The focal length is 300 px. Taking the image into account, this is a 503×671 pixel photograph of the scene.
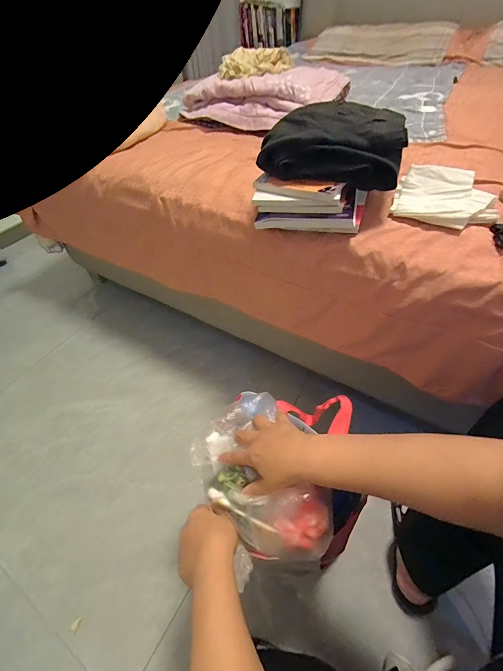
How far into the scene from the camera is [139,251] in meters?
0.80

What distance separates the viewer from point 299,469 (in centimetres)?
35.7

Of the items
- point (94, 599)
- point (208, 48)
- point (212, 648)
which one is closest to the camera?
point (212, 648)

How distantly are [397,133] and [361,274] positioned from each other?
20.8cm

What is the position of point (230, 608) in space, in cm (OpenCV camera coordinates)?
(-2.0, 26.8, 29.1)

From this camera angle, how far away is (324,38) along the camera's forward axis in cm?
198.3

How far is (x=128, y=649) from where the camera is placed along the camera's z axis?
1.802ft

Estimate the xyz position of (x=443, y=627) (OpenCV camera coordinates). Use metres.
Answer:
(0.362, 0.552, 0.560)

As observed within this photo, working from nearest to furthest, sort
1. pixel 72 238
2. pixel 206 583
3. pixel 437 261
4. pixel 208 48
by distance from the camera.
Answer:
1. pixel 206 583
2. pixel 437 261
3. pixel 72 238
4. pixel 208 48

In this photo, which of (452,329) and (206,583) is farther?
(452,329)

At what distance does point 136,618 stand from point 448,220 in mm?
909

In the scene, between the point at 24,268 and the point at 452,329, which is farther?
the point at 24,268

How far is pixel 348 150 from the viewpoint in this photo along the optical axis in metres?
0.46

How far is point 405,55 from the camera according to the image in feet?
5.52

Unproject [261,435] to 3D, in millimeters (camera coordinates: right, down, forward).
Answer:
(14, 144, 426)

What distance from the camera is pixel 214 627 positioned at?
27.4 cm

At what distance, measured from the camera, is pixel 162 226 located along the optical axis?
2.300 ft

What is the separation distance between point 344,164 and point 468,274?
0.25 metres

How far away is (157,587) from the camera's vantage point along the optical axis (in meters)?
0.60

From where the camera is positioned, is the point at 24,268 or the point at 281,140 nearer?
the point at 281,140

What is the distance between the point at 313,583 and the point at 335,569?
51mm

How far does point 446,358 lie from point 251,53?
107.9cm

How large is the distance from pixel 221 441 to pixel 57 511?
50.7cm
